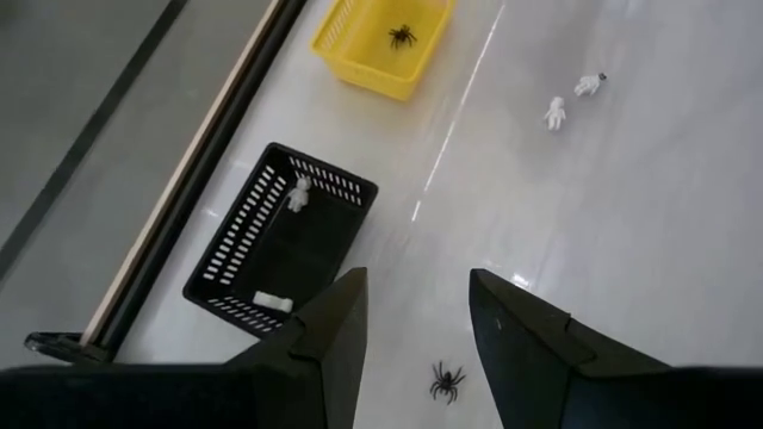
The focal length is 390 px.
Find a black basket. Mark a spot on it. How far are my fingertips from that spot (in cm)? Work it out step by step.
Where the fingertips would meet: at (420, 286), depth: about 11.0 cm
Black basket: at (277, 250), depth: about 37.7 cm
Forward = object depth - fingertip depth = 37.7 - 11.0 = 26.7 cm
Right of the fingertips: about -11.5 cm
Down from the fingertips: about 1.2 cm
Straight-line distance = sqrt(forward^2 + right^2 + down^2) = sqrt(26.7^2 + (-11.5)^2 + 1.2^2) = 29.1 cm
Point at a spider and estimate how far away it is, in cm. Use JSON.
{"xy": [446, 381], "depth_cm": 33.6}
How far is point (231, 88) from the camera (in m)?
0.423
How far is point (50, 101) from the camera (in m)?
1.584
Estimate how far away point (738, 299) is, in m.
0.335
